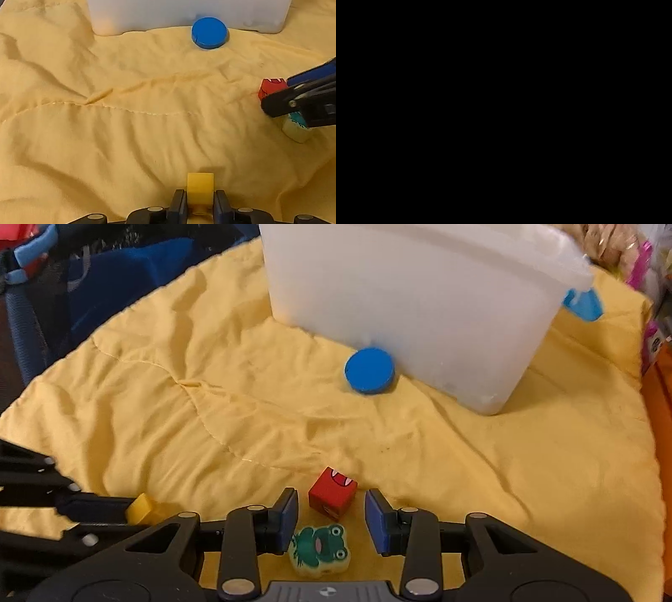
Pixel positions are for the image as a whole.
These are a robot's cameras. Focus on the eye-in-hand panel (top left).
Operator: In this image, is the blue disc @ (x=209, y=33) narrower than 1.7 cm? (yes/no)
Robot: no
Operator: Hey, which is nearer the camera, the yellow block @ (x=199, y=187) or the yellow quilt @ (x=53, y=114)?
Robot: the yellow block
